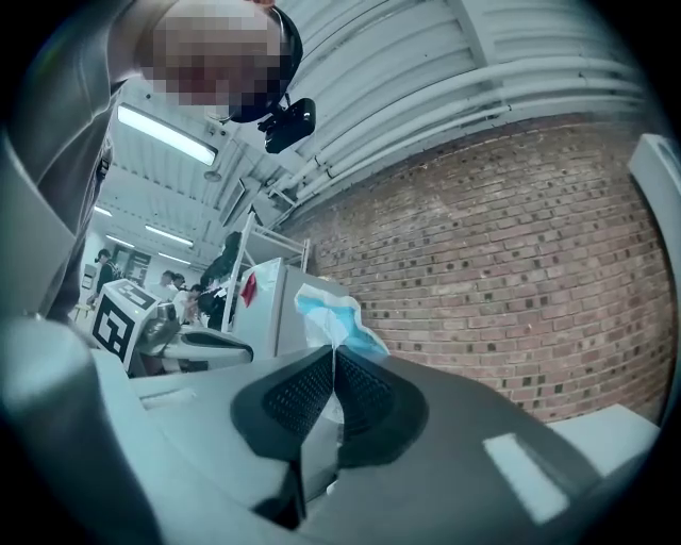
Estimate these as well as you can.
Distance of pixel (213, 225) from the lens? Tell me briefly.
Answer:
In camera coordinates, pixel (213, 225) has a depth of 115.4 inches.
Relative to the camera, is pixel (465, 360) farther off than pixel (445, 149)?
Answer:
No.
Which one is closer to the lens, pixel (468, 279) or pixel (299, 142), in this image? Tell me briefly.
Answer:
Weighing pixel (468, 279) against pixel (299, 142) for camera distance, the nearer is pixel (468, 279).
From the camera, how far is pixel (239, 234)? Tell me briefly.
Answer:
Measured from the camera, pixel (239, 234) is 42.3 inches away.
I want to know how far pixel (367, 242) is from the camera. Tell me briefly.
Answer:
Seen from the camera, pixel (367, 242) lies at a depth of 45.8 inches.
